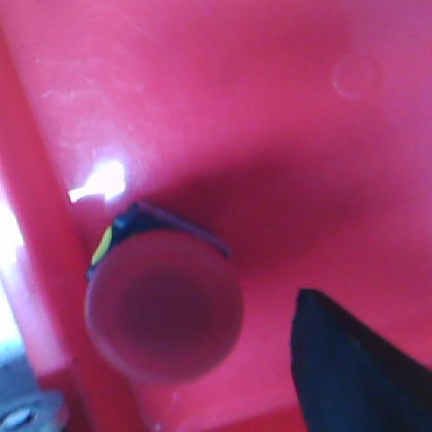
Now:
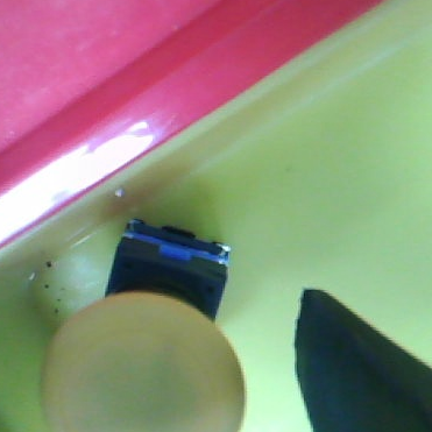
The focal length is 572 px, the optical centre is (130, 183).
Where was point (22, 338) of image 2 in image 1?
out of view
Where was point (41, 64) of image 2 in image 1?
[265, 373]
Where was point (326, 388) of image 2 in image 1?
on the gripper
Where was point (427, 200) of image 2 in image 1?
out of view
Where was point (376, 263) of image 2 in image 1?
out of view
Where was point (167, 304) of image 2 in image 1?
moved
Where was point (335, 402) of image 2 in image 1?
on the gripper
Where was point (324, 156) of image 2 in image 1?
out of view
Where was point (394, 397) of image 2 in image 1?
on the gripper
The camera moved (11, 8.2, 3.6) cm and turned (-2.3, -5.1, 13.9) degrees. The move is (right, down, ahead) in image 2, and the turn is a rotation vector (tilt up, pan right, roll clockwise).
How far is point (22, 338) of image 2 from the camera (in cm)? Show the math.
In image 1: out of view, so can't triangulate
Depth by eye ≈ 17.6 cm
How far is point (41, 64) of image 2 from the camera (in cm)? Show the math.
In image 1: (265, 373)
Lens distortion: small
With the camera's turn undone = (265, 373) rotated by (2.3, 5.1, -13.9) degrees = (358, 308)
Disparity in x = 358 - 41 = 317 px
Pixels from centre = 358 - 130 = 228 px
Depth = (focal length * move right - pixels from centre * move ahead) / disparity = (572 * 11 - 228 * 3.6) / 317 = (6292 - 820.8) / 317 = 5471.2 / 317 = 17.3 cm
